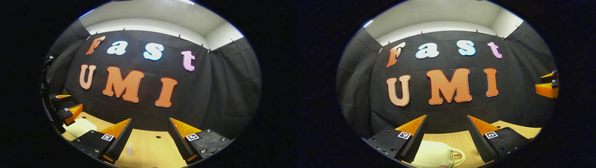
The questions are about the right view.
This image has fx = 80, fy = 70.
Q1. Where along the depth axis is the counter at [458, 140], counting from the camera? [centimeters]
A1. 54.4 centimeters.

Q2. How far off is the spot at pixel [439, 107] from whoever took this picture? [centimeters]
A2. 65.2 centimeters.

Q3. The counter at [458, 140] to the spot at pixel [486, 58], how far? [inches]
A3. 40.3 inches.

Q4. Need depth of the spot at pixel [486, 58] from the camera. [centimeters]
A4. 70.7 centimeters.

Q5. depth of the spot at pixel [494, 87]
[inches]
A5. 27.5 inches.

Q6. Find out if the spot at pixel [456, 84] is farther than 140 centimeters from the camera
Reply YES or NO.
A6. NO.

